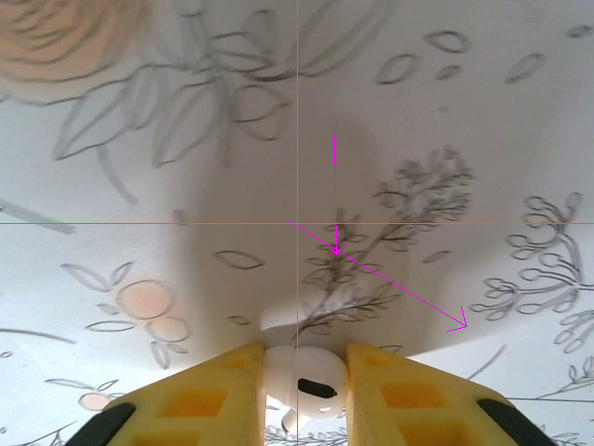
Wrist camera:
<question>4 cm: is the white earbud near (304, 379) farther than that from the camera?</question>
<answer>Yes</answer>
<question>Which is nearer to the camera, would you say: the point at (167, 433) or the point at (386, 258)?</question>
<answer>The point at (167, 433)</answer>
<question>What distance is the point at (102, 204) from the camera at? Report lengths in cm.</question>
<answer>6.9 cm</answer>
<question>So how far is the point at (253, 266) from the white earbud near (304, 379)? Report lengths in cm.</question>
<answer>2.9 cm</answer>
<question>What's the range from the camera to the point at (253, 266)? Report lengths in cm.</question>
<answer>7.8 cm</answer>
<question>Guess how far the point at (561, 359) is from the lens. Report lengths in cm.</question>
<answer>9.8 cm</answer>
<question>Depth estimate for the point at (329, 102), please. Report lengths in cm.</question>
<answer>6.1 cm</answer>
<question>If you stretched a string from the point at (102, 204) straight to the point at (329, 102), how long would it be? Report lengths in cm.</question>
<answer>4.7 cm</answer>
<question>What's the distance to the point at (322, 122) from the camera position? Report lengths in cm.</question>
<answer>6.3 cm</answer>
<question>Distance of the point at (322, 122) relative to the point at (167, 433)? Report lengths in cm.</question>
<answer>5.8 cm</answer>
